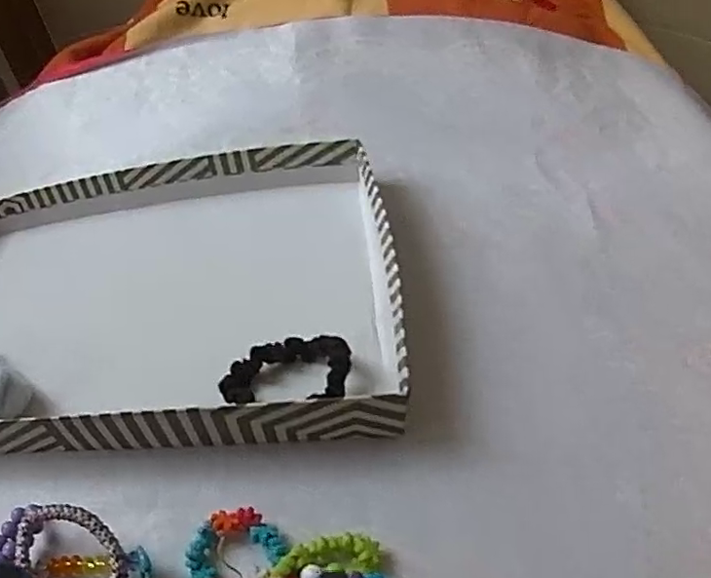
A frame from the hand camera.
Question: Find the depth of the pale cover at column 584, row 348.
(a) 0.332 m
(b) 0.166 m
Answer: a

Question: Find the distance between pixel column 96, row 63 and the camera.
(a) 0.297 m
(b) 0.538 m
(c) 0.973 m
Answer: b

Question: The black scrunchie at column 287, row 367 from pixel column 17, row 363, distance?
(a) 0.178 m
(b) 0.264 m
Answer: a

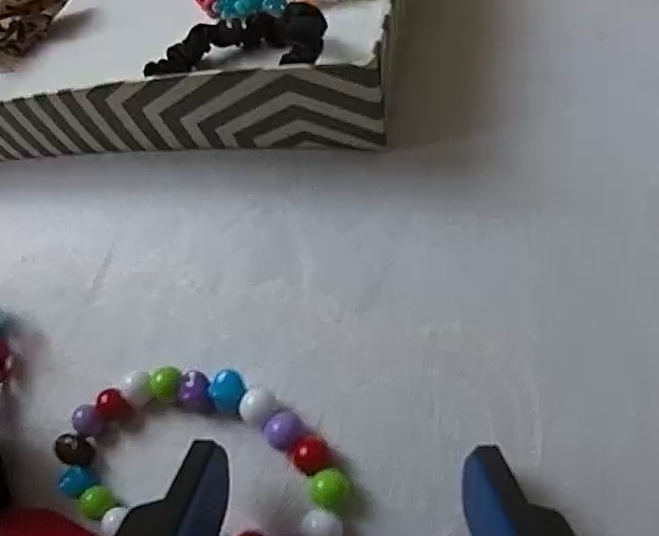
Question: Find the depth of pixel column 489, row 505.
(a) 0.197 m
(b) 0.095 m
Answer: b

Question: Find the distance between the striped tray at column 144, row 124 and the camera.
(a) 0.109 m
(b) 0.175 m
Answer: b

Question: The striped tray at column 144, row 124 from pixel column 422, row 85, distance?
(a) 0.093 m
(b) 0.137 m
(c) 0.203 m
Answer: a

